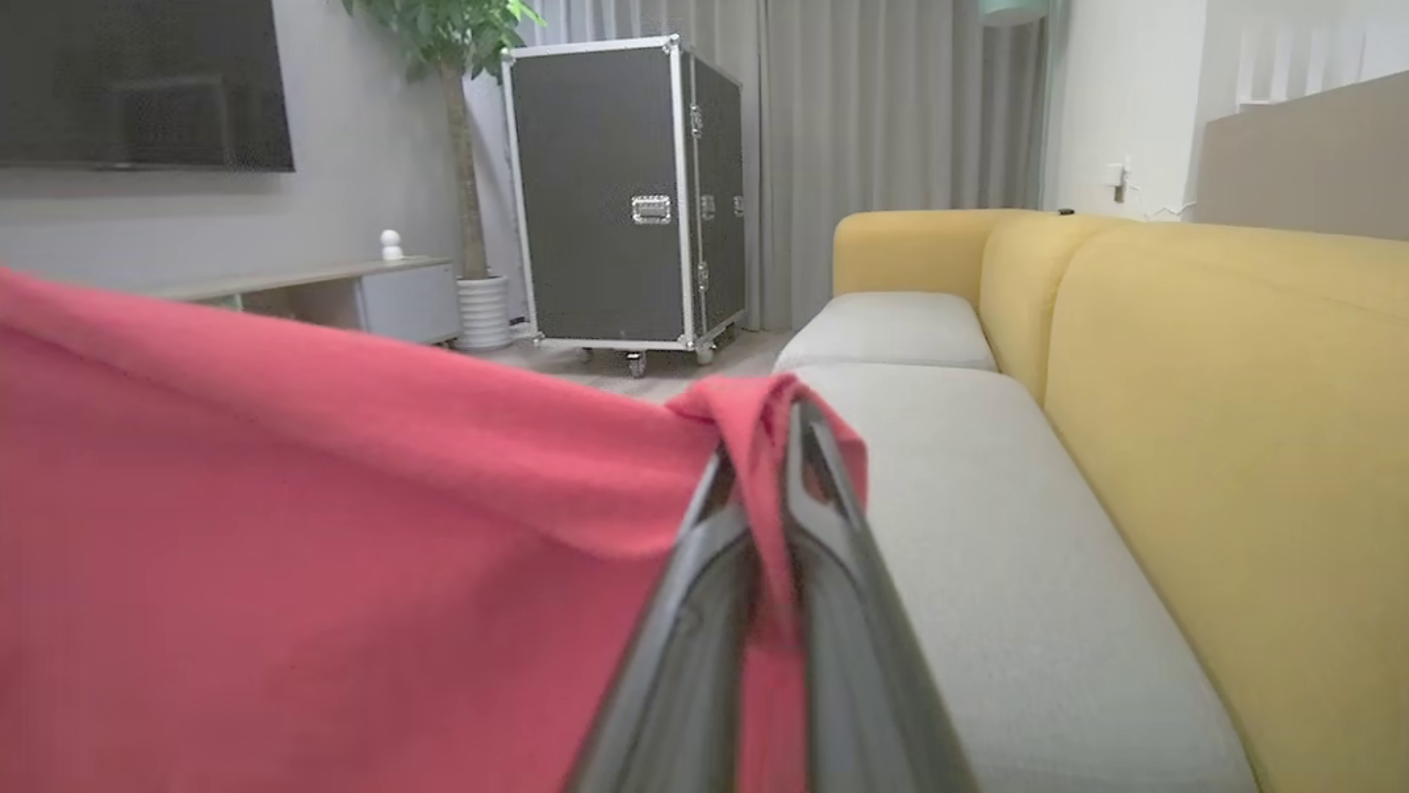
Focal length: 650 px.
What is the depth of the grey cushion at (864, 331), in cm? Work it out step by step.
Real size ≈ 51.8 cm
Opposite edges: (801, 331), (981, 331)
Apparent size = 981 − 801 = 180 px
Depth = focal length × real size / apparent size = 650 × 51.8 / 180 = 187.1 cm
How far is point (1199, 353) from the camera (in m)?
0.67
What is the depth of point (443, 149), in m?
3.28
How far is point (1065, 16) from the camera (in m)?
2.72
